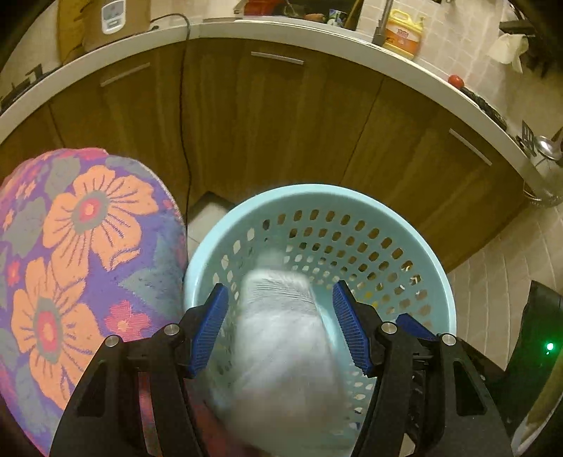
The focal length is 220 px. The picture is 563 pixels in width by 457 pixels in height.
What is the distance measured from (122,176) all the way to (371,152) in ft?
1.681

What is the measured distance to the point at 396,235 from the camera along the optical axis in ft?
0.770

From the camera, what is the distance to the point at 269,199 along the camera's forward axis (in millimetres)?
211

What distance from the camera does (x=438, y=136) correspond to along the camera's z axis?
0.350 m

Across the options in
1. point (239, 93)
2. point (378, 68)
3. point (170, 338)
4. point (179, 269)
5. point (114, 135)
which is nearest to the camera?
point (170, 338)

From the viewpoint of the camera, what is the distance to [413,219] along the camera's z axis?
54.4cm

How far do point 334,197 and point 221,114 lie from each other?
21.79 inches

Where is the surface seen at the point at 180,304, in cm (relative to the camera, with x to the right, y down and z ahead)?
(-6.4, 4.5, 12.0)

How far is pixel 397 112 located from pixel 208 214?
0.795m

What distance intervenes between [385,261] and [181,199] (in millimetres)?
761

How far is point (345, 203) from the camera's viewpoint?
0.788 feet

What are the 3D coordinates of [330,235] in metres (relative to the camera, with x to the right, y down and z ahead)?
(0.064, 0.003, 0.280)

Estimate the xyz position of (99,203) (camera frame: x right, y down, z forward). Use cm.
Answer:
(-13.3, -2.2, 11.5)

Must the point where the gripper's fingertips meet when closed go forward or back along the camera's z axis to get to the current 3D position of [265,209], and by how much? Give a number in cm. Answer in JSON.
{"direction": "forward", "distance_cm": 8.5}

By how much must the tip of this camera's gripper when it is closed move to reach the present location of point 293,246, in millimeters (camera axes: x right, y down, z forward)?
(16, -17, 163)

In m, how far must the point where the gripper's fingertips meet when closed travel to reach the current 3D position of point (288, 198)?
0.117

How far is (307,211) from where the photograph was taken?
0.247 meters

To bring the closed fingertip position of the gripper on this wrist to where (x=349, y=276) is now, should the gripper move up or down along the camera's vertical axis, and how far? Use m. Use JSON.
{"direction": "down", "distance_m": 0.032}

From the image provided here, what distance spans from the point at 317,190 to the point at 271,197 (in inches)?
2.12

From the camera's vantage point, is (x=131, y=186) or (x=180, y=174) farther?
(x=180, y=174)

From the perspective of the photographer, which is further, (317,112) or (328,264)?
(317,112)

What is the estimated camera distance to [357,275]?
309 mm

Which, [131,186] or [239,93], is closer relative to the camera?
[131,186]

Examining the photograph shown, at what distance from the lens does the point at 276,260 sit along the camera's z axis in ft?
0.988

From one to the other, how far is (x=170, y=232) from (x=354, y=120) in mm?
472

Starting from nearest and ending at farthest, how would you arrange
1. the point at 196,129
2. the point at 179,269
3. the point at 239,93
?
the point at 179,269, the point at 239,93, the point at 196,129

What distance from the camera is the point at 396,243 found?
239mm
